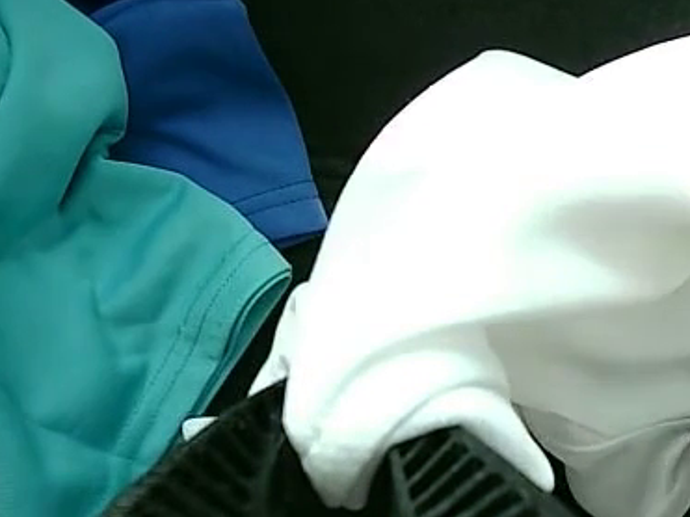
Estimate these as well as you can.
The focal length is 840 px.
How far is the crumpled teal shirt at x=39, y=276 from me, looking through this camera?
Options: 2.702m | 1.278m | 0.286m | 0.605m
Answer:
0.286m
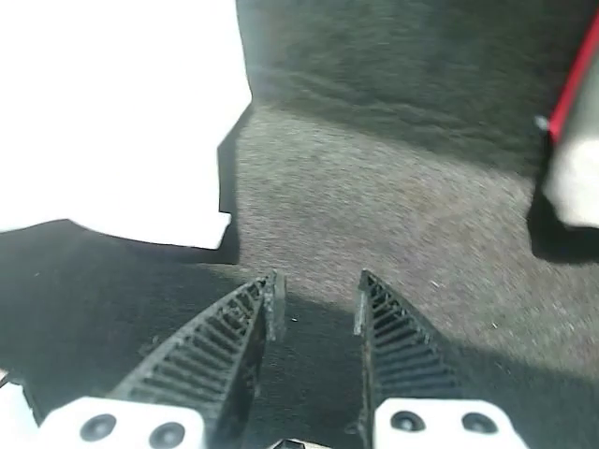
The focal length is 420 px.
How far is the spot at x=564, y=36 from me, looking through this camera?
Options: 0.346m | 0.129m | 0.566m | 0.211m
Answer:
0.211m
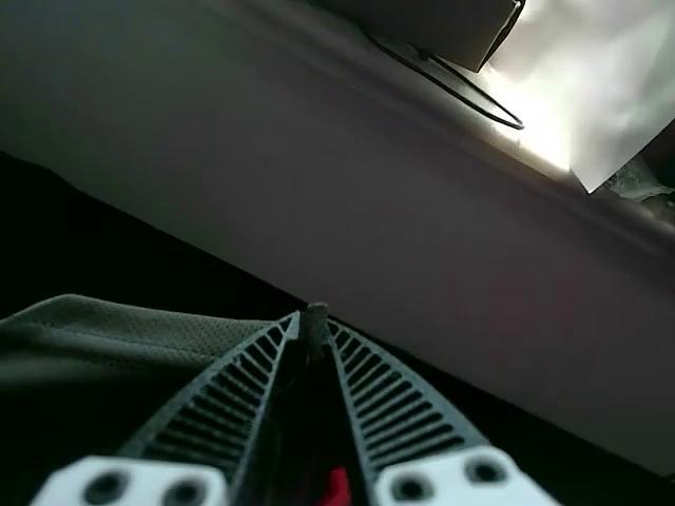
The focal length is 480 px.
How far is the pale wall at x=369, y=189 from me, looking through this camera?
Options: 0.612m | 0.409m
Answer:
0.409m
